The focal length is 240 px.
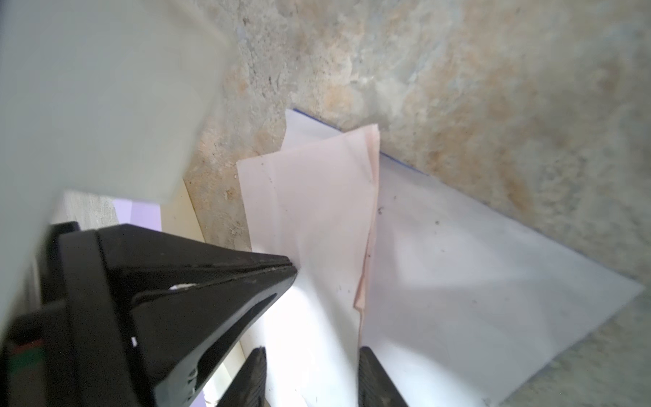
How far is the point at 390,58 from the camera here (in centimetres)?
9.4

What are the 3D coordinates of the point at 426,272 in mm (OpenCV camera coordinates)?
(38, 25, 94)

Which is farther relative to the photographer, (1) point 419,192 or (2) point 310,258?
(2) point 310,258

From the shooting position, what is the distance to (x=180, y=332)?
0.062 metres

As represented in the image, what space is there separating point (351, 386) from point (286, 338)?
44 millimetres

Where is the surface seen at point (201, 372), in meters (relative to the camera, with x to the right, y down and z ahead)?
(-0.053, 0.067, 0.095)

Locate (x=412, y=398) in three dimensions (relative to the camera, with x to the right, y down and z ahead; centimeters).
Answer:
(3.7, 7.7, 10.1)

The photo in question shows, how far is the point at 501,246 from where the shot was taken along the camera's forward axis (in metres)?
0.081

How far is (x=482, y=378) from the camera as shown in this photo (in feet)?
0.284

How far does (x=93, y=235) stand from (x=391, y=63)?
0.370 ft

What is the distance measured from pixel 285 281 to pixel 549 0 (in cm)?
12.2

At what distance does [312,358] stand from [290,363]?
2.0cm

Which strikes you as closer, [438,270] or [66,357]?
[66,357]

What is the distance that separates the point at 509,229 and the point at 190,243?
0.359 feet

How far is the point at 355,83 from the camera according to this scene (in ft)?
0.336

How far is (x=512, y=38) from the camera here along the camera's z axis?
77 mm

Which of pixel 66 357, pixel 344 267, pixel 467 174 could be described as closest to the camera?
pixel 66 357

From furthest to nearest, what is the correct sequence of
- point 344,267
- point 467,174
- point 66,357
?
point 344,267
point 467,174
point 66,357

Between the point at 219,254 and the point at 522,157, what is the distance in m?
0.107

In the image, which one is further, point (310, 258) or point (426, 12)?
point (310, 258)

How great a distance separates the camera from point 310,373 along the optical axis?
132 mm

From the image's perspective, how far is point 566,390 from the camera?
0.076 metres

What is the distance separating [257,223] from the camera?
0.469 feet
